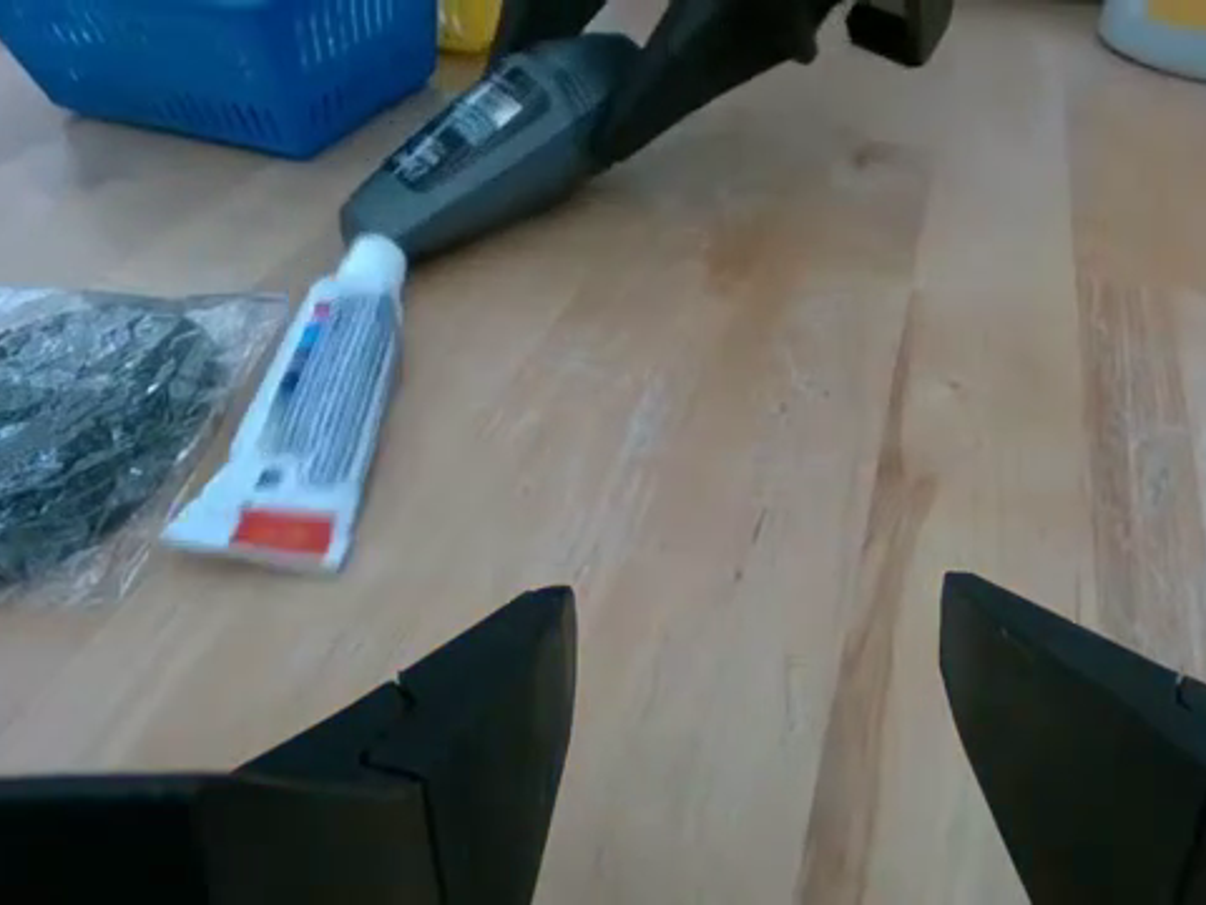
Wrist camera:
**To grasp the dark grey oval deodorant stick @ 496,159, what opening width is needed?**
About 0.041 metres, judging by the image.

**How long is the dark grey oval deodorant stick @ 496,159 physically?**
Estimated 0.102 metres.

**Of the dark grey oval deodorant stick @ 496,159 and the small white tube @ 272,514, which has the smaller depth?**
The nearer one is the small white tube.

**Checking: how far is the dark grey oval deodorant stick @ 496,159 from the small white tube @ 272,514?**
Approximately 0.127 metres.

